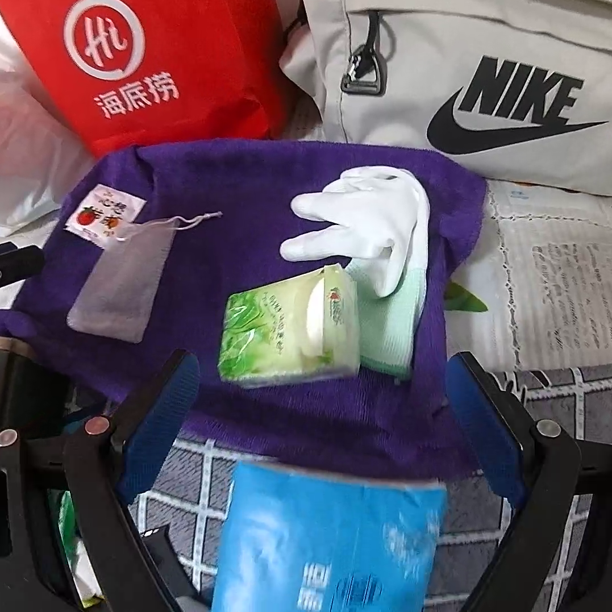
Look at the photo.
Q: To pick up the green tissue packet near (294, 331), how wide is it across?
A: 5.4 cm
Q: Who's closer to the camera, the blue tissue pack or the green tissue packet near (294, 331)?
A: the blue tissue pack
